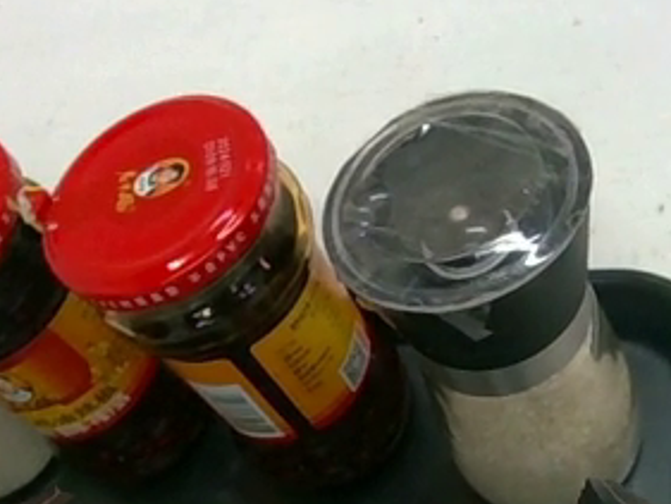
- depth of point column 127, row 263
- around 234 millimetres
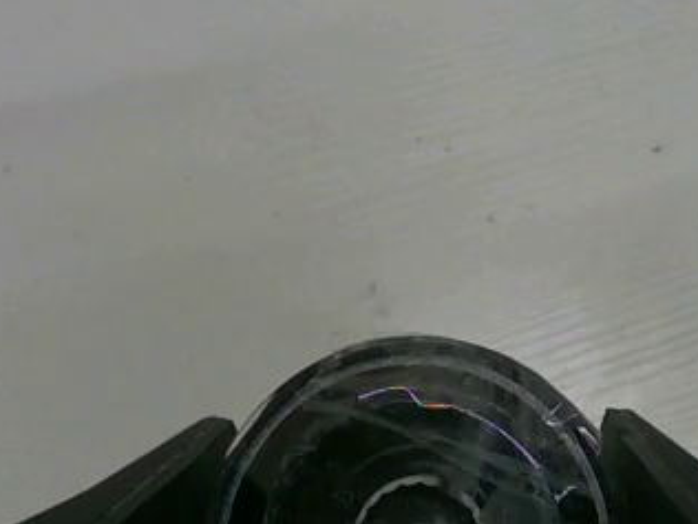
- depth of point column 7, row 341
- around 287 millimetres
